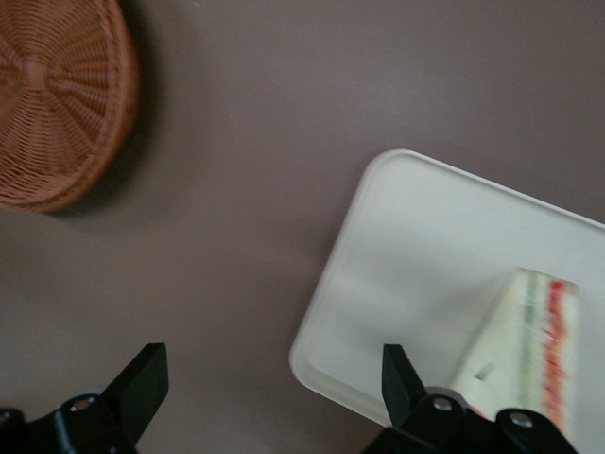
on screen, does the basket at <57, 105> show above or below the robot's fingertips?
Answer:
The basket at <57, 105> appears above the robot's fingertips in the image.
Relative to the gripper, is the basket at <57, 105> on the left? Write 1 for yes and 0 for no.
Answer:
1
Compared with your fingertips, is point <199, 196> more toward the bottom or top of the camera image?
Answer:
Point <199, 196> is nearer the top of the camera image than the fingertips.
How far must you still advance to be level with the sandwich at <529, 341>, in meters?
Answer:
0.161m ahead.
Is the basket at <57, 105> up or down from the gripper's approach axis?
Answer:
In gripper coordinates, pointing straight at the basket at <57, 105> requires the gripper to move up.
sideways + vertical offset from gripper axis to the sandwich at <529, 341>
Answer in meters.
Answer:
Move the gripper 0.220m to the right and 0.077m down.
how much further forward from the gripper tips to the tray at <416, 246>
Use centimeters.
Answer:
Approx. 18.7cm.
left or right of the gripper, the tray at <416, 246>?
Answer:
Right, no doubt.
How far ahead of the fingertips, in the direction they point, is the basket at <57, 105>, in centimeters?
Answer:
27.4cm along the approach axis.
